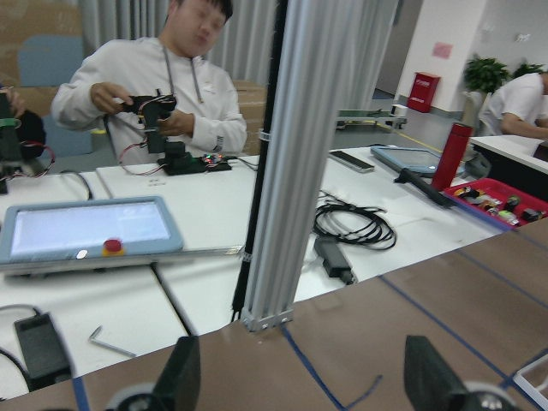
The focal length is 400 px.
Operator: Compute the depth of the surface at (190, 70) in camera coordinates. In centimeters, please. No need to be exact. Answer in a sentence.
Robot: The surface at (190, 70) sits about 141 centimeters away.
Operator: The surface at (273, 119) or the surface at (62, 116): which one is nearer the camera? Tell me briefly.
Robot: The surface at (273, 119), it seems.
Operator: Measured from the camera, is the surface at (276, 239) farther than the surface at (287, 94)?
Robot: yes
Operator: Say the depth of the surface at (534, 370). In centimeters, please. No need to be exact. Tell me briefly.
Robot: Approximately 56 centimeters.
